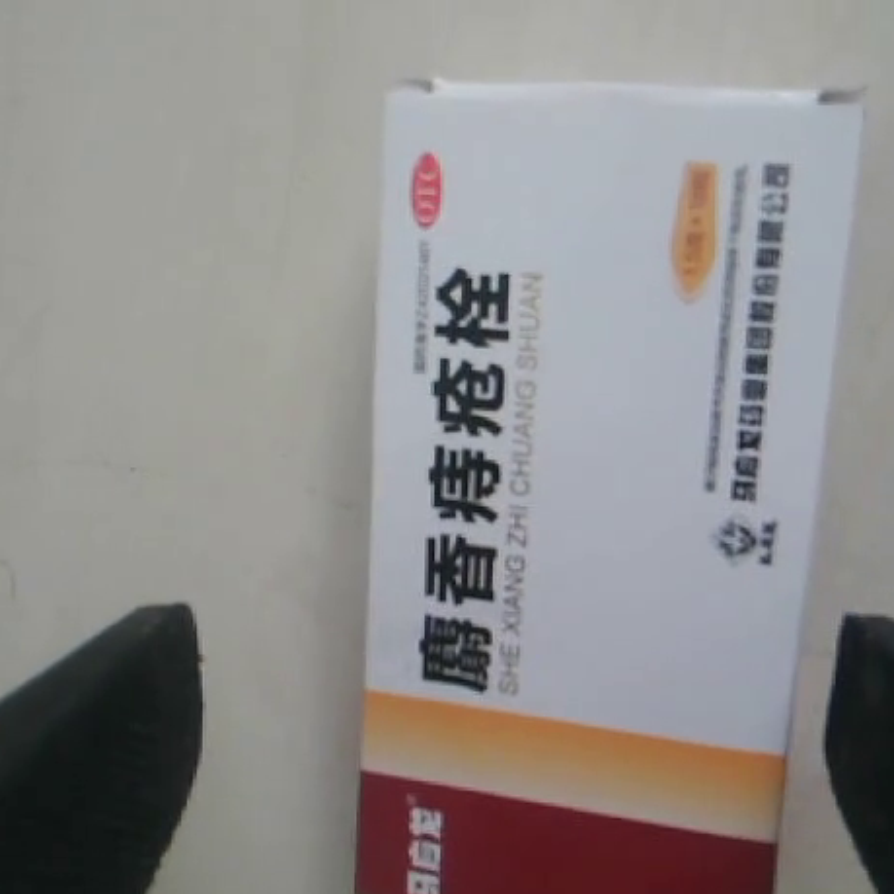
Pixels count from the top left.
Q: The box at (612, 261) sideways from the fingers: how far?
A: Centering the tool tip on the box at (612, 261) calls for a sideways translation of 1.0 centimetres to the right.
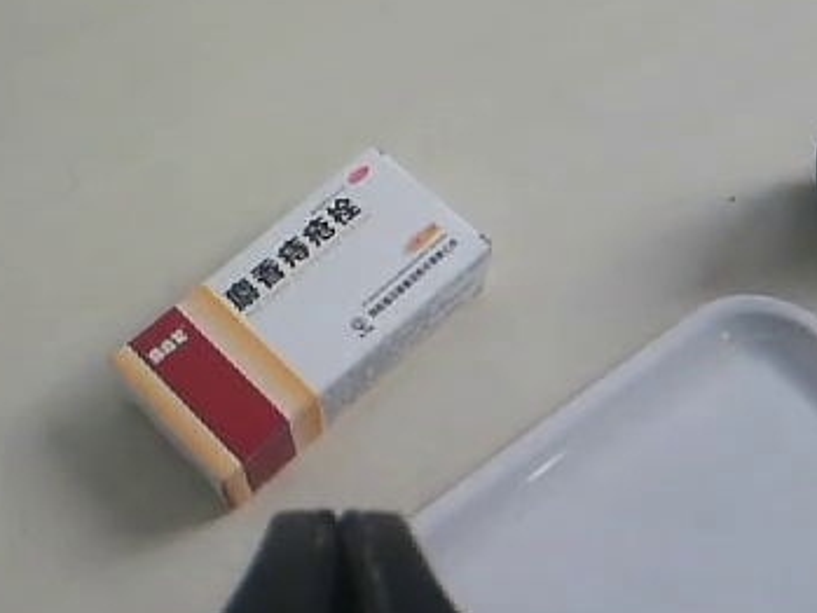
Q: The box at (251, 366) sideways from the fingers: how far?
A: Centering the tool tip on the box at (251, 366) calls for a sideways translation of 3.0 centimetres to the left.
